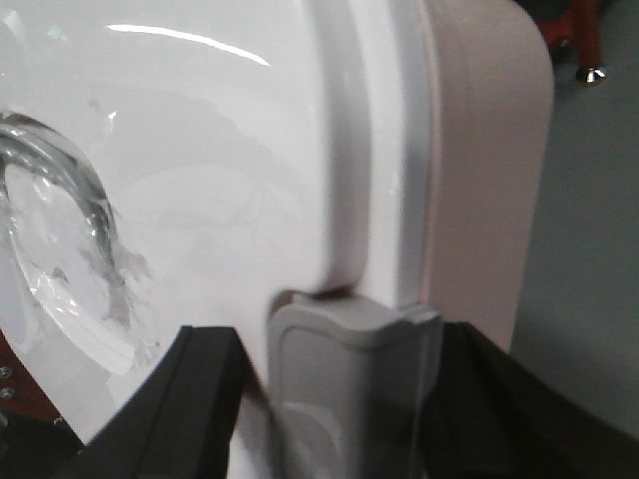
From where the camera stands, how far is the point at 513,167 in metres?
0.108

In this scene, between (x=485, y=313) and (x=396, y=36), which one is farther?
(x=485, y=313)

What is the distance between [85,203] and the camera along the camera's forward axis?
5.33 inches

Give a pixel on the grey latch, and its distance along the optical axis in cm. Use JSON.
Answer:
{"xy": [349, 399], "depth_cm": 8.9}

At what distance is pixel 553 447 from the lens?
0.225 ft

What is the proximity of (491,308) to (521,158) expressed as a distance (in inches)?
1.43

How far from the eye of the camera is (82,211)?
138 millimetres

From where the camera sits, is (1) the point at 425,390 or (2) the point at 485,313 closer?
(1) the point at 425,390

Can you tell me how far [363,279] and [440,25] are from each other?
4.8 cm

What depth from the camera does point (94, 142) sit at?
0.399ft

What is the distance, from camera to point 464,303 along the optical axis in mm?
111

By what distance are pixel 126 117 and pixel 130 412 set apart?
0.204 feet

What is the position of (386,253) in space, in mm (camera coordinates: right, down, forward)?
(13, 6, 92)

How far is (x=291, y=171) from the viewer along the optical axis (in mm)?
93

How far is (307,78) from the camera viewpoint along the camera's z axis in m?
0.085

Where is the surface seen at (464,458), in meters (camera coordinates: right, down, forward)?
(0.022, 0.036, 0.076)

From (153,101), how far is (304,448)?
0.083 metres
